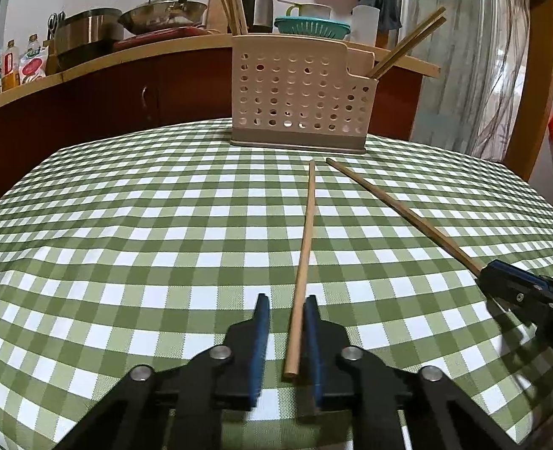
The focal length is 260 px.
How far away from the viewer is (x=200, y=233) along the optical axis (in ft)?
0.582

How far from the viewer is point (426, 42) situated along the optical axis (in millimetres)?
1092

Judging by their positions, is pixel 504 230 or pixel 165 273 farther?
pixel 504 230

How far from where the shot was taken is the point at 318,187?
0.242 m

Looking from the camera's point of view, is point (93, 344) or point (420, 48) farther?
point (420, 48)

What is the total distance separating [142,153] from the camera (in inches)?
12.26

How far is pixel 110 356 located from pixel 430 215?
10.52 inches

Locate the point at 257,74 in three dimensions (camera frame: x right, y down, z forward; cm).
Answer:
(-2.4, -18.0, 27.3)

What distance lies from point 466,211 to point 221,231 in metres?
0.250

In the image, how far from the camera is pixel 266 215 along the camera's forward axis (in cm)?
19.9

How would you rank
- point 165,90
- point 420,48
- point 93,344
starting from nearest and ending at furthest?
1. point 93,344
2. point 165,90
3. point 420,48

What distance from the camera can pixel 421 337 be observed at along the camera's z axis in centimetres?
11.4

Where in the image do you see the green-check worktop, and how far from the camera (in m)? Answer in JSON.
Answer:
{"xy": [119, 220], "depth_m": 0.185}

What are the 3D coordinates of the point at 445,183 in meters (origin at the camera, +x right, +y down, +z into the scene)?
(0.218, -0.057, 0.285)

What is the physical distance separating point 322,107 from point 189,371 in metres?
0.308

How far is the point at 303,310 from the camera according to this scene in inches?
4.97

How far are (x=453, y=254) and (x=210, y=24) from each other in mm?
1217

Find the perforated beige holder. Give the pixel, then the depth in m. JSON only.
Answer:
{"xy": [297, 93], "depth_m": 0.285}

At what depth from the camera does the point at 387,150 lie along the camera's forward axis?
14.23 inches
